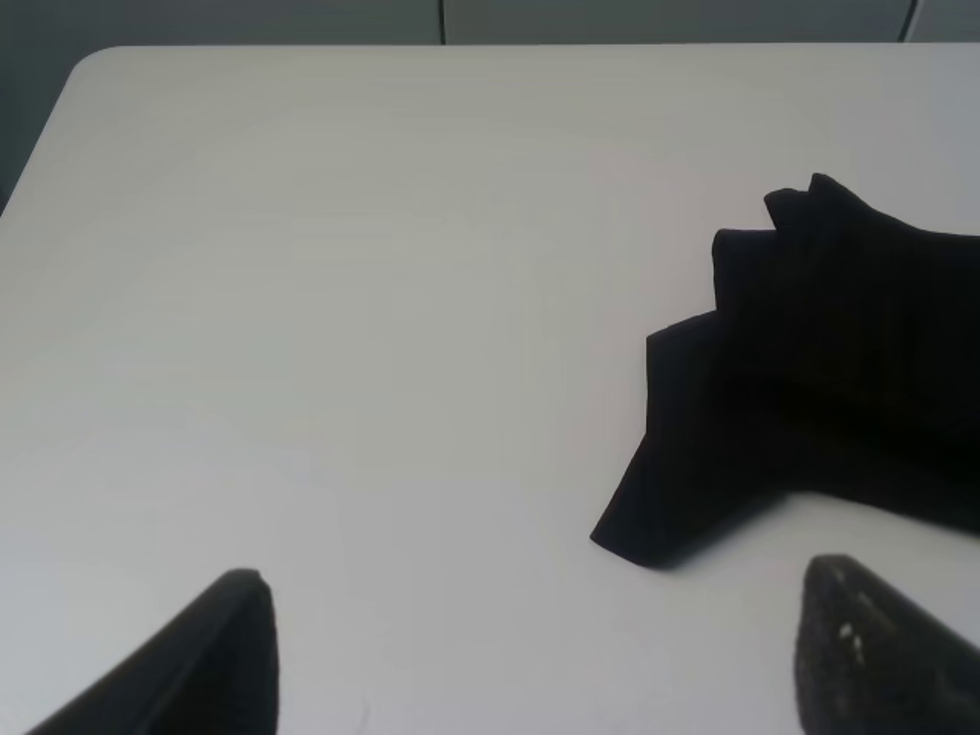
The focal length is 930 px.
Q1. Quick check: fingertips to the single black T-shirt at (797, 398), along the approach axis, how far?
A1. About 31.3 cm

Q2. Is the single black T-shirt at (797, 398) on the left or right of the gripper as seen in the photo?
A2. Right

